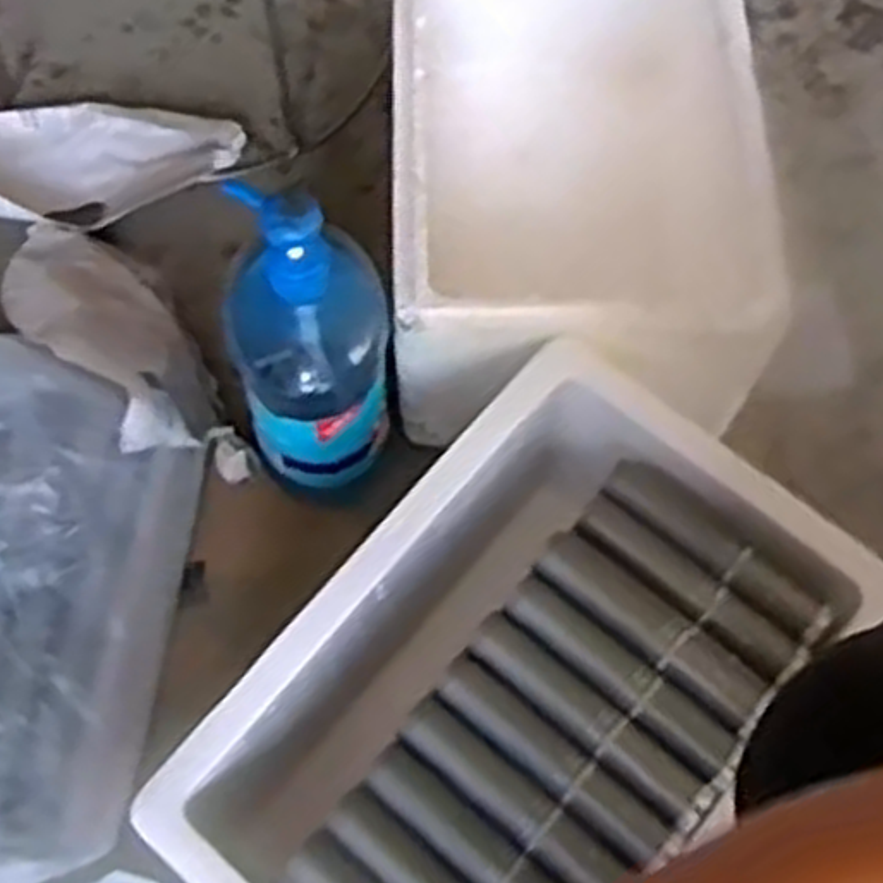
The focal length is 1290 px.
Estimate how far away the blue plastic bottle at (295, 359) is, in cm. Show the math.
Opposite edges: (305, 193), (305, 495)
Real size ≈ 17.4 cm
Size in pixels = 495 - 193 = 302 px
Distance = focal length * real size / size in pixels = 1290 * 17.4 / 302 = 74.3 cm
